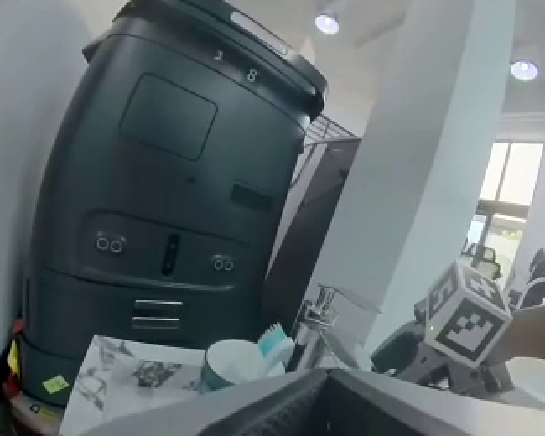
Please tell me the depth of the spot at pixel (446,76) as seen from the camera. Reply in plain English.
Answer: 392 mm or so.
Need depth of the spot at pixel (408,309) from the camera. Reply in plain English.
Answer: About 415 mm from the camera.
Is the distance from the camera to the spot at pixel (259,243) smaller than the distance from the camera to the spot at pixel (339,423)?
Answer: No
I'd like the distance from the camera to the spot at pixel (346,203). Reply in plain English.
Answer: The spot at pixel (346,203) sits about 573 mm away.
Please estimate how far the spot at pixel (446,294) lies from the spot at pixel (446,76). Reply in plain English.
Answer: Approximately 438 mm.
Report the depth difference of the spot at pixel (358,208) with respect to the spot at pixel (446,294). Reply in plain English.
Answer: By about 326 mm.
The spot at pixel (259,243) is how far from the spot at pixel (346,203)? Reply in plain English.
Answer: About 233 mm.
